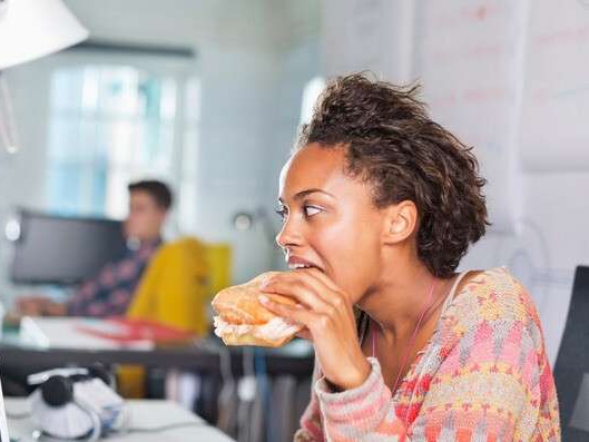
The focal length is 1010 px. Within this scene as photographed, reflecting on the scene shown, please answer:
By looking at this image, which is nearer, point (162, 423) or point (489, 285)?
point (489, 285)

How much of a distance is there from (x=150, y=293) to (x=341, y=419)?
3253mm

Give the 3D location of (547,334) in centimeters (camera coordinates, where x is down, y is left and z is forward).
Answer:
(30, -66, 266)

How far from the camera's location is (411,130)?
152 cm

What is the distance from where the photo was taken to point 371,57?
12.5 ft

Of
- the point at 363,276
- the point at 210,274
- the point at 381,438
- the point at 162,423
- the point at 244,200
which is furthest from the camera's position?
the point at 244,200

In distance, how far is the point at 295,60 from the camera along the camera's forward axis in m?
7.18

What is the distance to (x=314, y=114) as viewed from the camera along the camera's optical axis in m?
1.59

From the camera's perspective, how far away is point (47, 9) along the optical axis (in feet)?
6.08

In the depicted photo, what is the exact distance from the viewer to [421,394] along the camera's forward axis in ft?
4.72

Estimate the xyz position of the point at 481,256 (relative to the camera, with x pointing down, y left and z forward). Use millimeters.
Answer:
(107, -562, 3048)

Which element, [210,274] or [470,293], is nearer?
[470,293]

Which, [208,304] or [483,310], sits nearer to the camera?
[483,310]

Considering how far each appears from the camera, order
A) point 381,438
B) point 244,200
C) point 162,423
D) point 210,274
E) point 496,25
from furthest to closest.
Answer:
point 244,200 > point 210,274 > point 496,25 > point 162,423 > point 381,438

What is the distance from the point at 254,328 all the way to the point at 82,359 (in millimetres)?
1985

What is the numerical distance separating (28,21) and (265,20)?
578 cm

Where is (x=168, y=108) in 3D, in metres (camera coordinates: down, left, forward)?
(-0.82, 0.92, 7.35)

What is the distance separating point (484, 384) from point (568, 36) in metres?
1.46

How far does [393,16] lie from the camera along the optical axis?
357 centimetres

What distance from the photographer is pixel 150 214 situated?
466 cm

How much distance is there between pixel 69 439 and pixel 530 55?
1.57 metres

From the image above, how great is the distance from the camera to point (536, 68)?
269 cm

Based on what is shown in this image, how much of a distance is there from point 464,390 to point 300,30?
5970 millimetres
